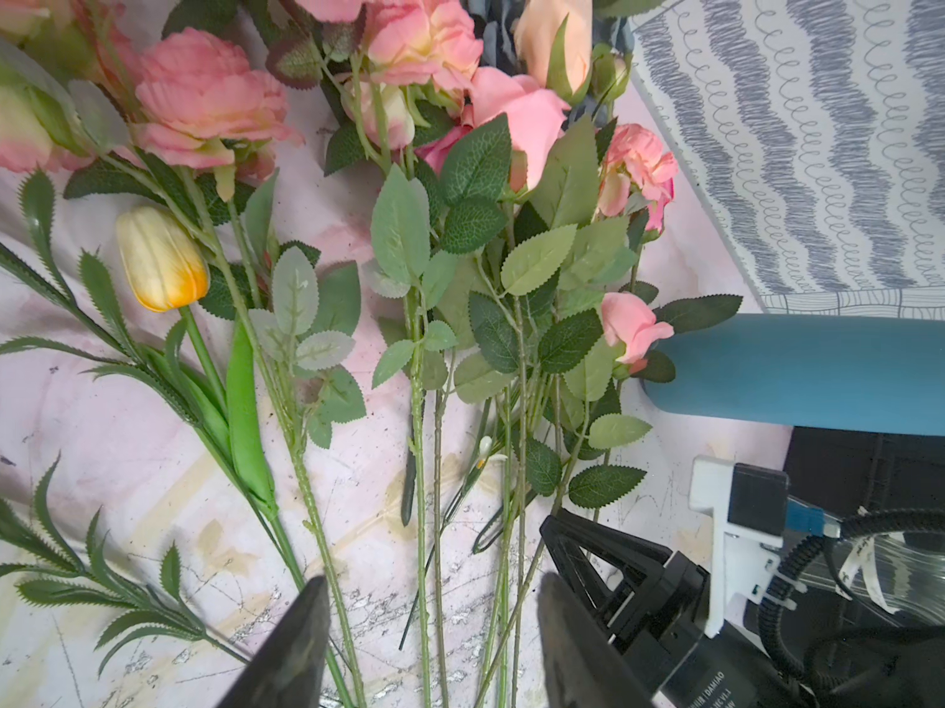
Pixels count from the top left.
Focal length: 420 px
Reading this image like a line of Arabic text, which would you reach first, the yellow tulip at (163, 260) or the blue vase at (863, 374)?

the blue vase

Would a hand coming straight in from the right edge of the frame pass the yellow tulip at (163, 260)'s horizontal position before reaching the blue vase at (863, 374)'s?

no

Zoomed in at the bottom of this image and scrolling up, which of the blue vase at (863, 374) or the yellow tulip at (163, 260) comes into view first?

the blue vase

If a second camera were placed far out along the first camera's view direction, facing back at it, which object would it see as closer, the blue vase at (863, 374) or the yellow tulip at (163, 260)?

the blue vase

